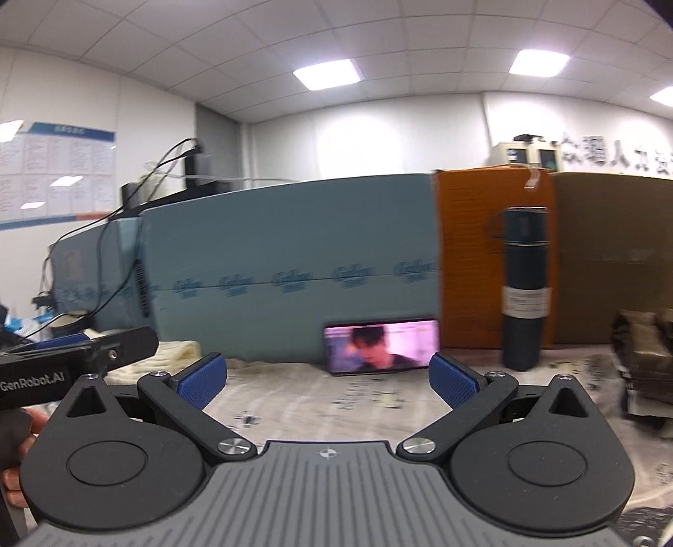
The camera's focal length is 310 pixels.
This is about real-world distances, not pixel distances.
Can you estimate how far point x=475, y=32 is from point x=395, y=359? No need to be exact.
10 ft
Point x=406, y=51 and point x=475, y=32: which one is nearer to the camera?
point x=475, y=32
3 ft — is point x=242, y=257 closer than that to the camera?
yes
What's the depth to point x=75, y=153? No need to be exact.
6 ft
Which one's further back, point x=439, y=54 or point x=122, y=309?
point x=439, y=54
